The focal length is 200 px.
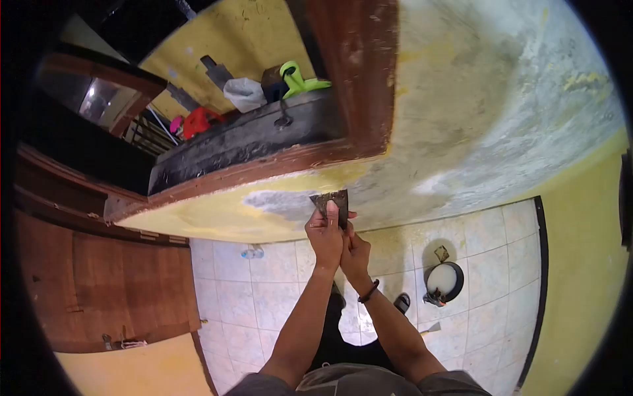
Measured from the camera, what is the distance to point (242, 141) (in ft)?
0.796

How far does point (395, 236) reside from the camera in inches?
48.44

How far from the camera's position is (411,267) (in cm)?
115.2

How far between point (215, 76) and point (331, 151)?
1.676 meters

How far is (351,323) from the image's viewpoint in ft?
3.830

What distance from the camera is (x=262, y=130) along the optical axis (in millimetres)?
240

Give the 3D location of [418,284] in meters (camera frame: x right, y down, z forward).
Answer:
(0.598, 0.543, 1.113)

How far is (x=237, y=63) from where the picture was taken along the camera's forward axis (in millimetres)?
1209

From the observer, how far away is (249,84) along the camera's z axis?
134.8cm

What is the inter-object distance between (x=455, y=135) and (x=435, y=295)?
3.383 ft

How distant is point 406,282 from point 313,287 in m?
1.021

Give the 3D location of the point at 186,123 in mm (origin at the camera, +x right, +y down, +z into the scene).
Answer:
(-1211, -661, 1385)

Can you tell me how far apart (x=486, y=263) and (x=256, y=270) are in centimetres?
164.2

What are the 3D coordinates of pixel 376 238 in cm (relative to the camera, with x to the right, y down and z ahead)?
(33.6, 25.1, 126.8)

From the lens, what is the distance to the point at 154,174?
0.289 metres

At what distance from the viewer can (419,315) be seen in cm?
105.7

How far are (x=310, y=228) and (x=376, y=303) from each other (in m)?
0.204

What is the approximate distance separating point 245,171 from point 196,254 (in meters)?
1.785
